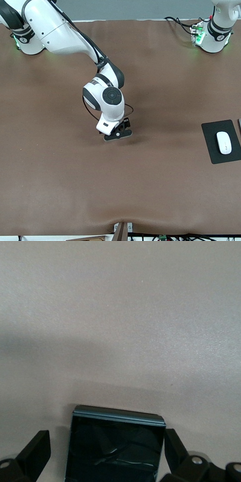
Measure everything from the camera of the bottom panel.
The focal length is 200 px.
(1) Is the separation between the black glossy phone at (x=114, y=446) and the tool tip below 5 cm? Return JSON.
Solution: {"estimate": true}
